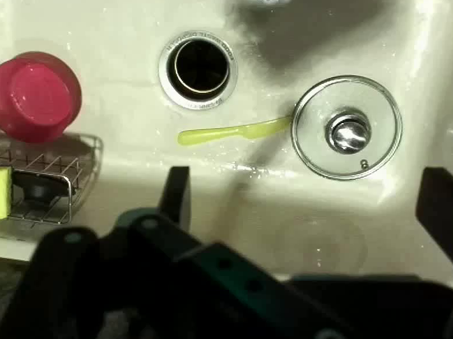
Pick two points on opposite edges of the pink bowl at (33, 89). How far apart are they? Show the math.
Physical size ≈ 12.8 cm
Endpoints: (4, 131), (61, 61)
Apparent size = √((61 − 4)² + (131 − 61)²) = 90 px
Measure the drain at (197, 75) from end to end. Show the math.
Physical size ≈ 11.0 cm
Endpoints: (197, 31), (197, 109)
Apparent size = 109 − 31 = 78 px
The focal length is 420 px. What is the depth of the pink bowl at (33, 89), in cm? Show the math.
Distance = focal length × physical size / apparent size = 420 × 12.8 / 90 = 59.7 cm
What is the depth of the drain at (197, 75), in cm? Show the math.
Distance = focal length × physical size / apparent size = 420 × 11.0 / 78 = 59.2 cm
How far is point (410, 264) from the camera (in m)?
0.513
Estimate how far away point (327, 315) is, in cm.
7.4
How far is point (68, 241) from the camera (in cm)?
10.5
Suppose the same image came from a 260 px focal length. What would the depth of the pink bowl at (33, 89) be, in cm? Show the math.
Distance = focal length × physical size / apparent size = 260 × 12.8 / 90 = 37.0 cm
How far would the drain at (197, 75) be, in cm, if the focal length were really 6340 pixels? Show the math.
Distance = focal length × physical size / apparent size = 6340 × 11.0 / 78 = 894.1 cm
